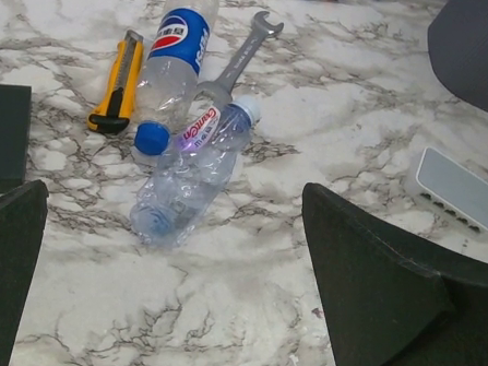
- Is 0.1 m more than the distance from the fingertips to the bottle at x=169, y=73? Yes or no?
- no
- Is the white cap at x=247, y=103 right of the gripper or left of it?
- It's right for the white cap at x=247, y=103.
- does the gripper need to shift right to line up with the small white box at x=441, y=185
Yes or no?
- yes
